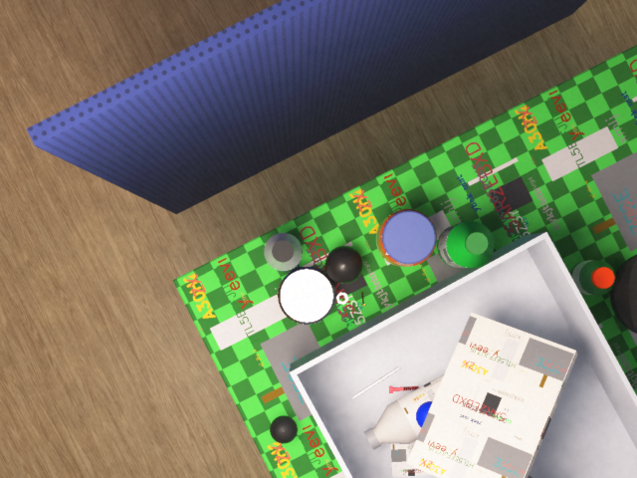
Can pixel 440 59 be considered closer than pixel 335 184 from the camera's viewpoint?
Yes

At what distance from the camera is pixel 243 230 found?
9.207 ft

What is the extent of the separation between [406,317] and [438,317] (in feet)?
0.156

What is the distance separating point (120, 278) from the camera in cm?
279.9

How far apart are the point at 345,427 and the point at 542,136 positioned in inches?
20.73

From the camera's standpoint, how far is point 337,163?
2814 mm

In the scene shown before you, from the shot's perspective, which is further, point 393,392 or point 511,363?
point 393,392

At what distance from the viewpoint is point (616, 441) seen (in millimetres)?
1887

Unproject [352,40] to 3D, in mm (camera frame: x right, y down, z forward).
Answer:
(45, -260, 1651)

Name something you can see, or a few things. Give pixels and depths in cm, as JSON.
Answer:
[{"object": "can", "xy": [307, 295], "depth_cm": 185.4}, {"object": "jar", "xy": [406, 238], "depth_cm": 178.1}]

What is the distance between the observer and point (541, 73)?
2.827 metres

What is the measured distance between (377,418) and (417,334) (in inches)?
5.48

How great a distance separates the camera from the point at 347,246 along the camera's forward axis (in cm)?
185.6

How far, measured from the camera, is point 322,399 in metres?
1.882

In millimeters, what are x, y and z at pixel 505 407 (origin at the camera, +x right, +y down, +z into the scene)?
(255, 231, 1729)

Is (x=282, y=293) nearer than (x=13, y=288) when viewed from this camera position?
Yes

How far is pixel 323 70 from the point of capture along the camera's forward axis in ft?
5.850

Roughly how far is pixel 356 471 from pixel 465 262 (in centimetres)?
37.0
